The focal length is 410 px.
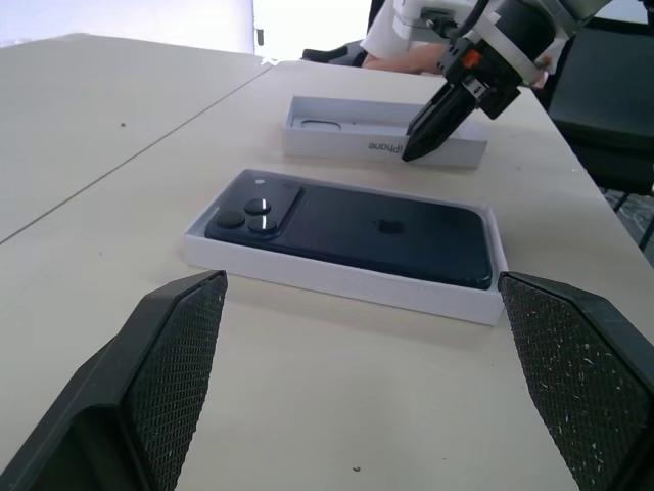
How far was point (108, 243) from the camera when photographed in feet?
0.790

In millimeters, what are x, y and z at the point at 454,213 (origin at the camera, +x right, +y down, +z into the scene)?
(80, -21, 255)

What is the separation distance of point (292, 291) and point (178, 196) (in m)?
0.129

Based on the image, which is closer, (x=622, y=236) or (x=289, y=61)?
(x=622, y=236)

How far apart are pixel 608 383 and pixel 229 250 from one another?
7.01 inches

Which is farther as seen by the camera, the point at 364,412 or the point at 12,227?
the point at 12,227

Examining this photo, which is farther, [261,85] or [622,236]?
[261,85]

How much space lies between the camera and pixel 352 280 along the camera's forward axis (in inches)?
8.11

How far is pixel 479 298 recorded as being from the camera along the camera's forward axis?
0.196m

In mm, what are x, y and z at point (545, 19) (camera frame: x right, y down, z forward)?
(144, -150, 263)

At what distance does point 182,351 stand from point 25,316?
6.50 inches

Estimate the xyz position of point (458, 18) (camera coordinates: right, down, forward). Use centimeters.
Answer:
(9.9, -17.3, 30.2)

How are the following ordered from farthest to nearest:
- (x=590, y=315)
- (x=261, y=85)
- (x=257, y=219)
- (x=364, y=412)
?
1. (x=261, y=85)
2. (x=257, y=219)
3. (x=364, y=412)
4. (x=590, y=315)

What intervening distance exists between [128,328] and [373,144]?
31.4cm

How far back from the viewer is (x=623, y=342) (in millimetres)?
65

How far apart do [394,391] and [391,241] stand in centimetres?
8.4

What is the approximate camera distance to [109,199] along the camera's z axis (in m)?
0.279

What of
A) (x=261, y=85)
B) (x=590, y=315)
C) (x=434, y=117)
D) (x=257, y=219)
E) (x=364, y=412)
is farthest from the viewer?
(x=261, y=85)

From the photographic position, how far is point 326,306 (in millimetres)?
210

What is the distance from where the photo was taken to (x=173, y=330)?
70mm

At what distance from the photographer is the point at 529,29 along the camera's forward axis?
0.265 meters

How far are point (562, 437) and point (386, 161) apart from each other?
312 millimetres

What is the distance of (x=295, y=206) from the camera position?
24.6 centimetres
